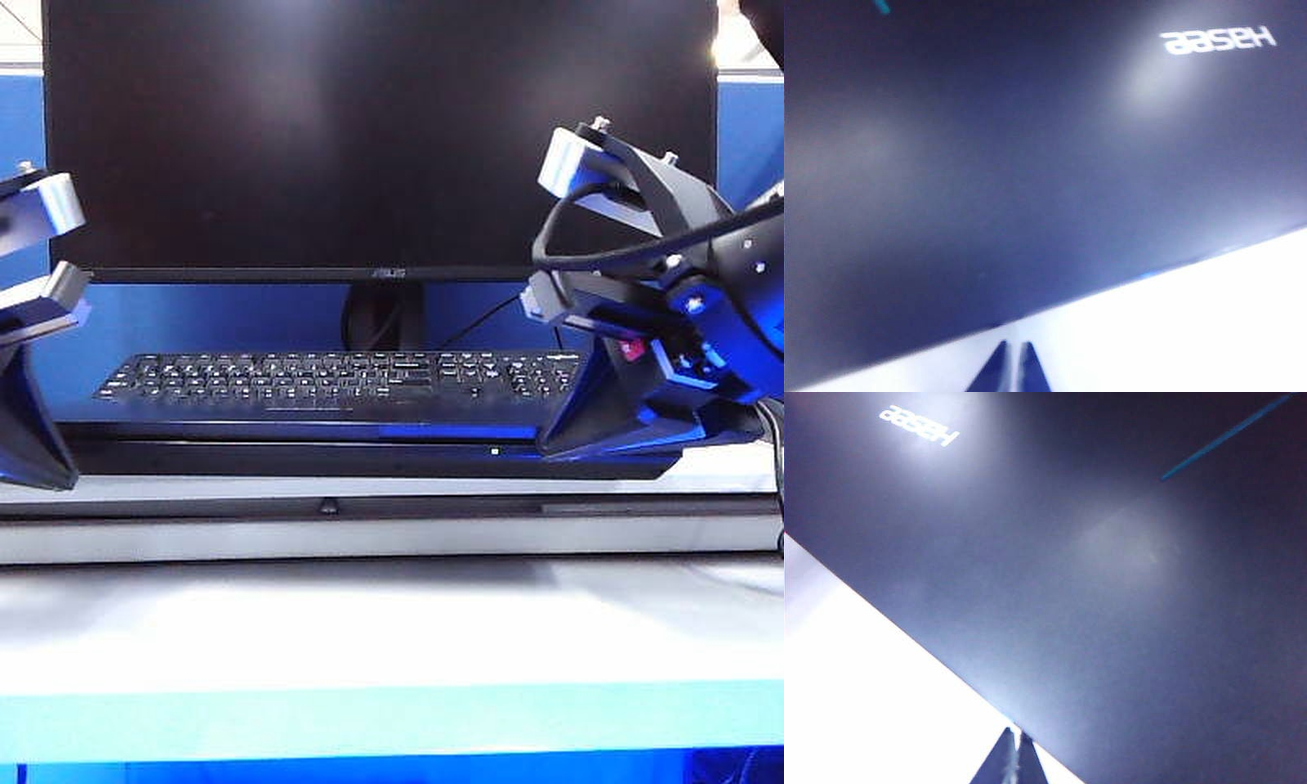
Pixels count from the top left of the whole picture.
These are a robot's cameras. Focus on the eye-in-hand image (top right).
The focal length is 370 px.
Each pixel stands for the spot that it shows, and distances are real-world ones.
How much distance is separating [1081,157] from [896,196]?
0.169 feet

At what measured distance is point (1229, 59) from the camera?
13.6 centimetres

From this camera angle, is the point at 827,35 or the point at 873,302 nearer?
the point at 873,302

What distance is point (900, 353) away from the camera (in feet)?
0.266

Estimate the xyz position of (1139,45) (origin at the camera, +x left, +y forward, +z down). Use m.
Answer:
(-0.031, 0.130, -0.053)

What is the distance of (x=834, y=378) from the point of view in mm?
77

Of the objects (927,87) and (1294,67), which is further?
(1294,67)

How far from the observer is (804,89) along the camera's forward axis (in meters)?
0.101

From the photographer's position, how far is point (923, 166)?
0.325 ft

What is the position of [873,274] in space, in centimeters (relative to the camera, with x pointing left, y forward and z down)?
(4.2, 8.6, 1.8)

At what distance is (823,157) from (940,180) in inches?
1.16

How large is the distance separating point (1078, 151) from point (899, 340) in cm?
6.7

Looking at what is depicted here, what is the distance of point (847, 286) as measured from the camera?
84 mm

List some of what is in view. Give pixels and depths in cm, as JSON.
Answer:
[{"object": "glossy black lid", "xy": [1030, 163], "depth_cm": 10.5}]

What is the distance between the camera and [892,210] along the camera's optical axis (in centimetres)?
9.3

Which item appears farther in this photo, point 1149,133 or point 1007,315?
point 1149,133

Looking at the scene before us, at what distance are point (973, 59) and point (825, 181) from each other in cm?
5.5

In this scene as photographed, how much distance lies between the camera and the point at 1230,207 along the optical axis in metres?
0.112
